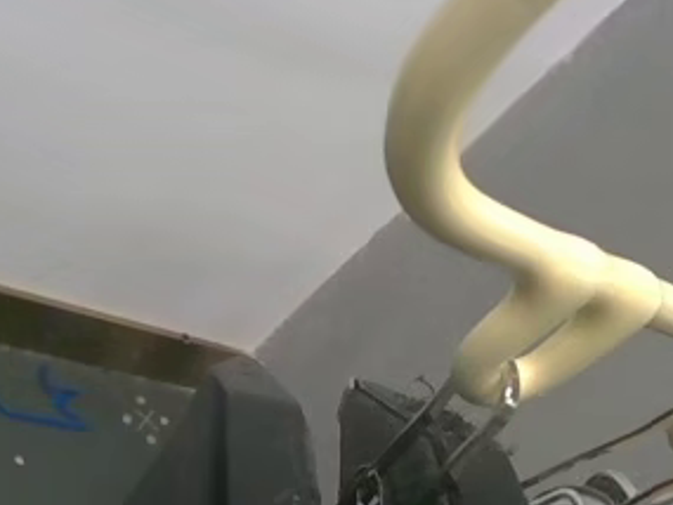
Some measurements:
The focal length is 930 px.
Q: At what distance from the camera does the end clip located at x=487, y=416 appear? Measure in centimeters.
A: 8.6 cm
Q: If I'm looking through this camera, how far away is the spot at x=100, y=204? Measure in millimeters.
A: 777 mm
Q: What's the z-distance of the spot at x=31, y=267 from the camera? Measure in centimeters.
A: 81.3 cm
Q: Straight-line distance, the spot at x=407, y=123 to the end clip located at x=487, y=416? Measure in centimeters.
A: 2.7 cm
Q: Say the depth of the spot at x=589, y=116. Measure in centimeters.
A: 74.5 cm
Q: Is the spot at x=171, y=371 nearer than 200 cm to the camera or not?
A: yes
